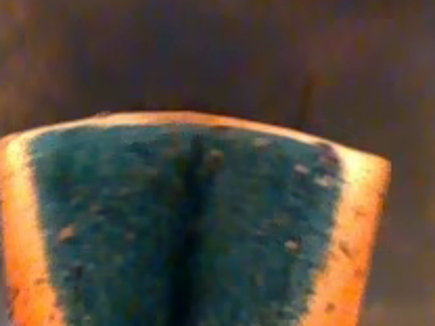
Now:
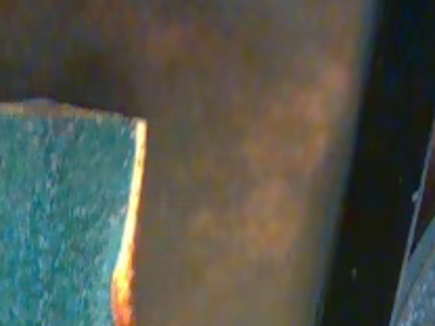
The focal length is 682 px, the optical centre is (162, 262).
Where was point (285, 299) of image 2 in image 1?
out of view
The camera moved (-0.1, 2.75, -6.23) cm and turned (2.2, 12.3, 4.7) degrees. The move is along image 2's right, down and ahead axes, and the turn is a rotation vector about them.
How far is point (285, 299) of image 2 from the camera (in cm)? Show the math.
In image 1: out of view, so can't triangulate
Estimated depth ≈ 22.2 cm
